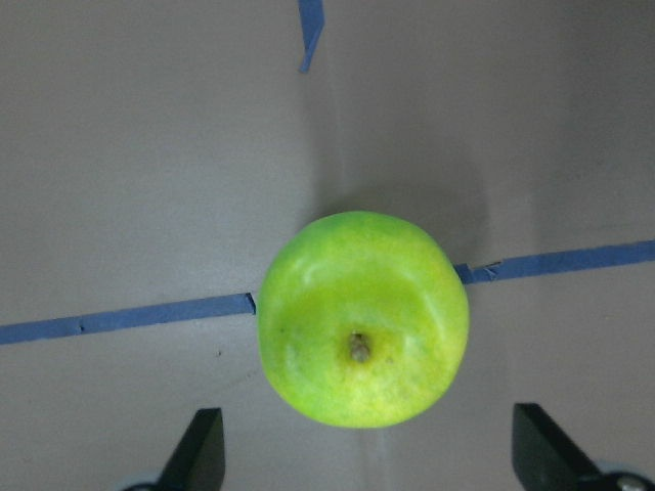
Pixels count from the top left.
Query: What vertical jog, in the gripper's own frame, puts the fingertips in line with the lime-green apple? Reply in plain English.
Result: Should be 3.7 cm up.
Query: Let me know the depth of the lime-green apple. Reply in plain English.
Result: 16.0 cm, roughly.
